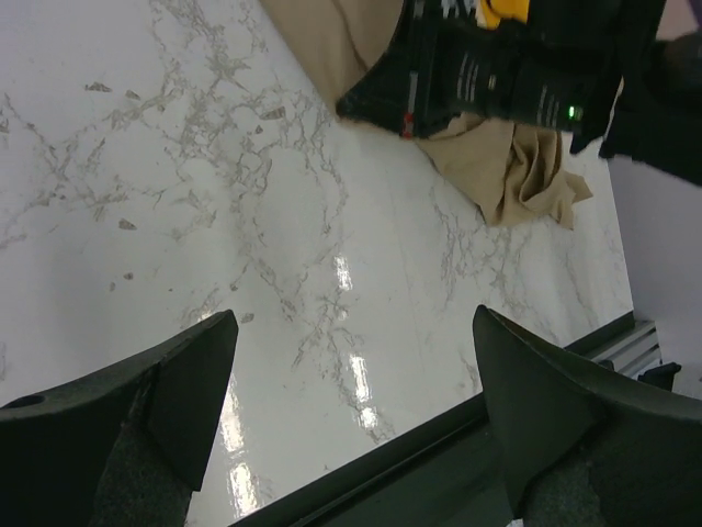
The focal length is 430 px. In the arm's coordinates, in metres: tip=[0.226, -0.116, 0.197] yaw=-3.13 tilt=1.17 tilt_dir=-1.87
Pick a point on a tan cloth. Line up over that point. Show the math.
Tan cloth: pixel (502, 164)
Where the gripper would land: (199, 333)
Error right in the image ≈ 0.310 m
Error up in the image ≈ 0.193 m
Image right, in the arm's axes = (cos(yaw), sin(yaw)) = (cos(-3.13), sin(-3.13)) = (-1.000, -0.012)
Image up, in the arm's axes = (-sin(yaw), cos(yaw)) = (0.012, -1.000)
Move = error right · image right + error up · image up = 0.310 · (-1.000, -0.012) + 0.193 · (0.012, -1.000) = (-0.308, -0.197) m
New position = tip + move = (0.226, -0.116) + (-0.308, -0.197) = (-0.082, -0.313) m
Length of the move = √((-0.308)² + (-0.197)²) = 0.366 m
Lined up already (within 0.02 m)? 0.366 ≥ 0.02, so no
